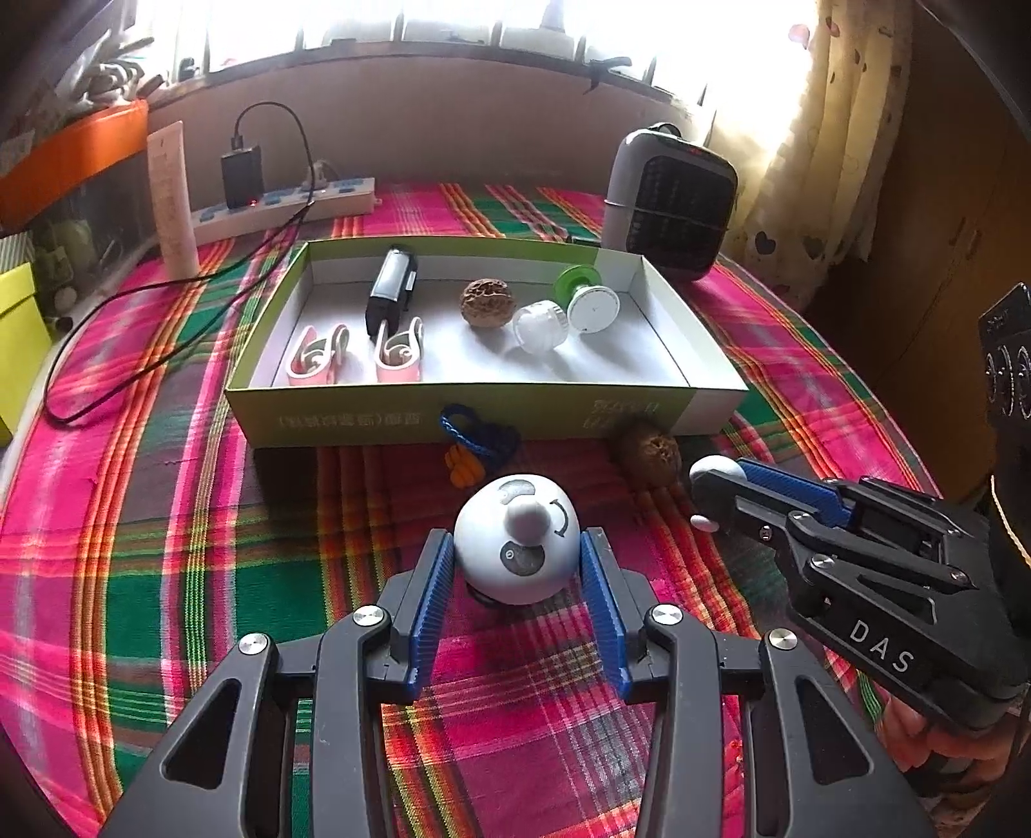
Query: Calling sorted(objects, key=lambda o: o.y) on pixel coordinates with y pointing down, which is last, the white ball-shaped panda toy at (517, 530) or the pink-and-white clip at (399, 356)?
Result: the white ball-shaped panda toy
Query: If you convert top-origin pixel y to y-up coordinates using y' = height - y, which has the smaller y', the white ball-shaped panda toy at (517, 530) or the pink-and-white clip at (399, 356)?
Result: the white ball-shaped panda toy
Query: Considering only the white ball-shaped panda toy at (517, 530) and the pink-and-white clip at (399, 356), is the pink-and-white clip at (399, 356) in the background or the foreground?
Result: the background
